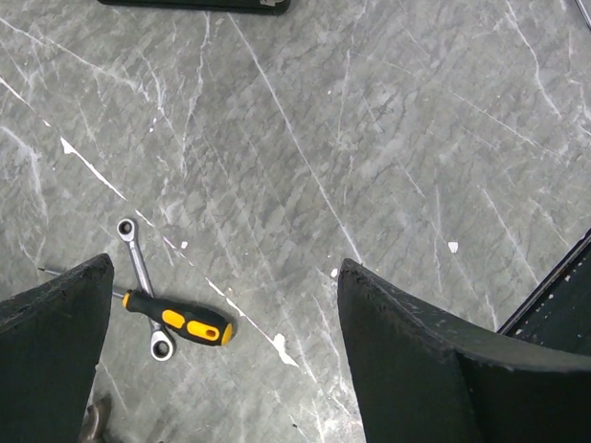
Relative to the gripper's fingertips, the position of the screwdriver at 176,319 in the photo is lower.
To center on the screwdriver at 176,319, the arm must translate left.
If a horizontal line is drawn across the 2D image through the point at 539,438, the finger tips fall above it.
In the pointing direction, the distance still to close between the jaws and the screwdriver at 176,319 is 7.7 cm.
